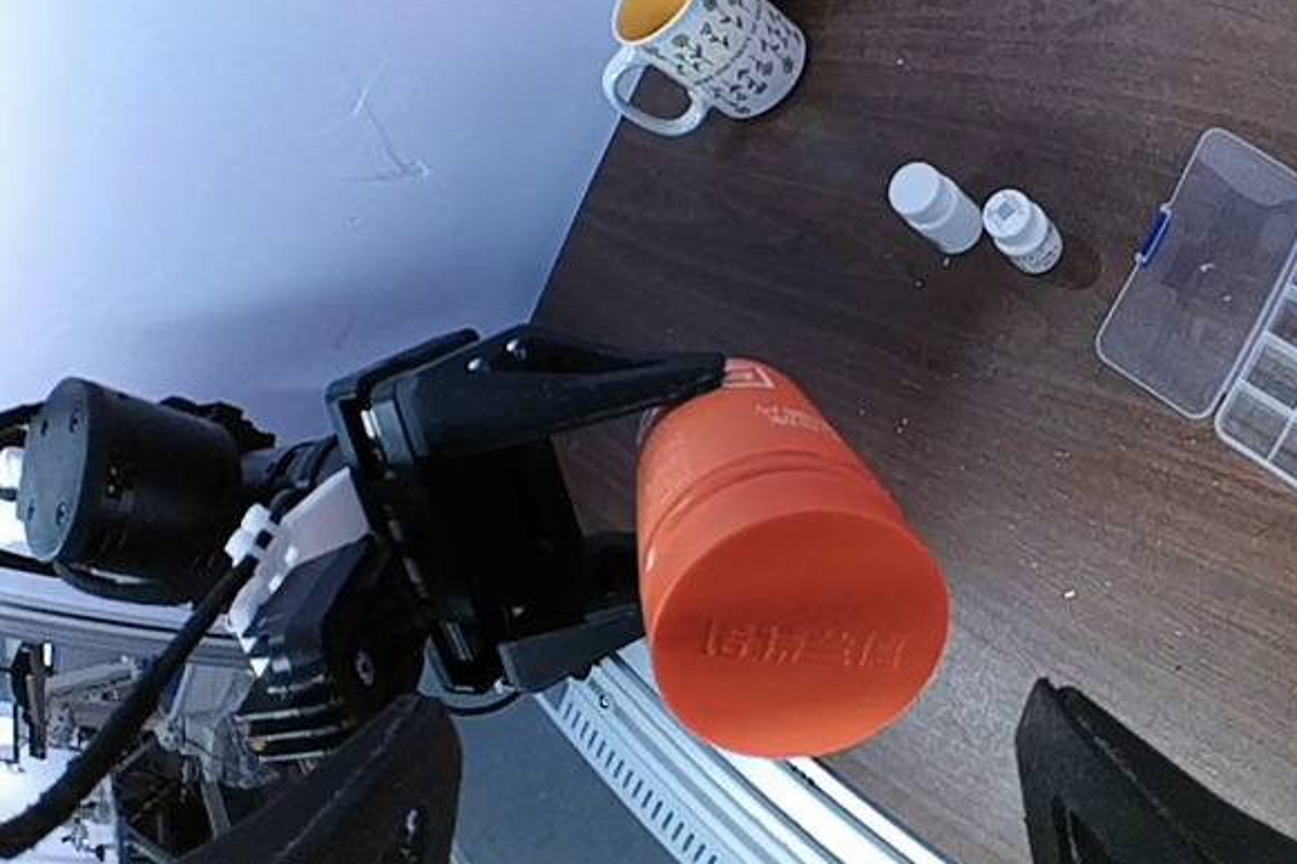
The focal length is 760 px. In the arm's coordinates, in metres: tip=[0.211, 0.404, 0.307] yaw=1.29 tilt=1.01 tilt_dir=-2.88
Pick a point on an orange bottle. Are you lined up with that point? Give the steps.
Orange bottle: pixel (791, 590)
Spot straight below the gripper: (864, 718)
Error right in the image: about -0.001 m
Error up in the image: about 0.023 m
Image right, in the arm's axes = (cos(yaw), sin(yaw)) = (cos(1.29), sin(1.29)) = (0.277, 0.961)
Image up, in the arm's axes = (-sin(yaw), cos(yaw)) = (-0.961, 0.277)
Move = error right * image right + error up * image up = -0.001 * (0.277, 0.961) + 0.023 * (-0.961, 0.277) = (-0.022, 0.005) m
Target = tip + move = (0.211, 0.404) + (-0.022, 0.005) = (0.189, 0.409) m
Distance to move = sqrt((-0.022)^2 + 0.005^2) = 0.023 m
Lined up (within 0.02 m)? 0.023 >= 0.02, so no
